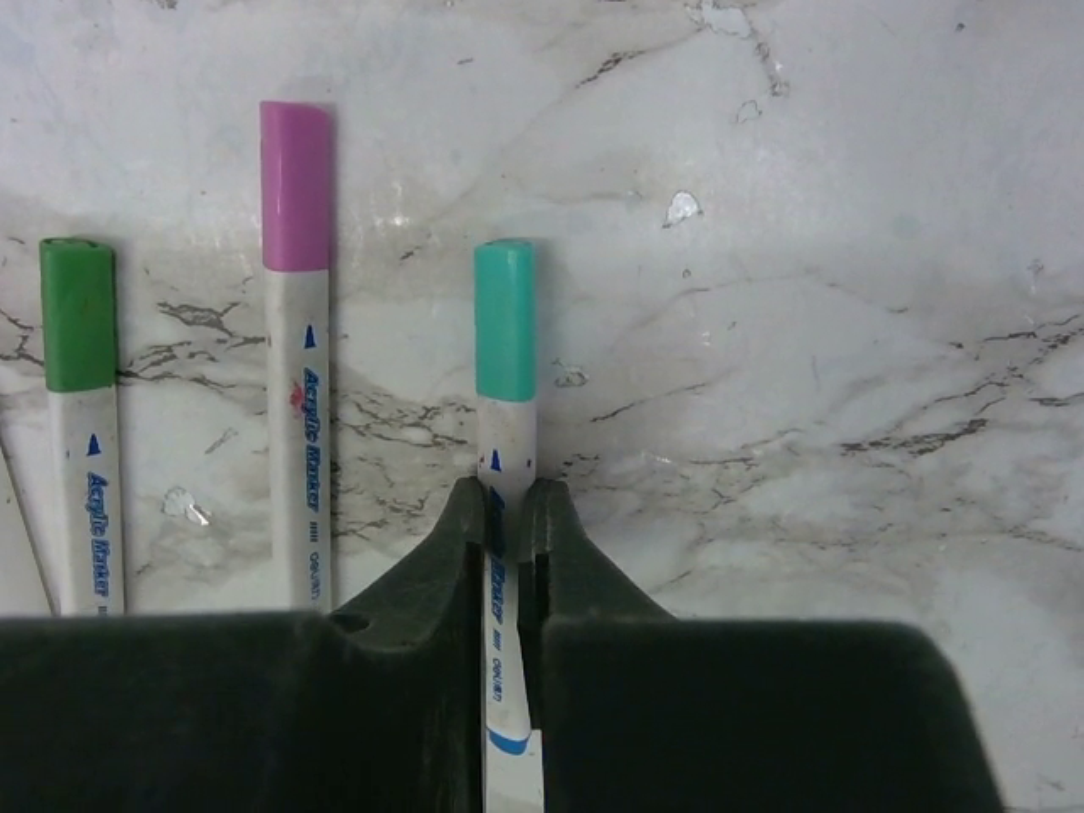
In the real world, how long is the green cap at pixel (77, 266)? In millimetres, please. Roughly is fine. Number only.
31

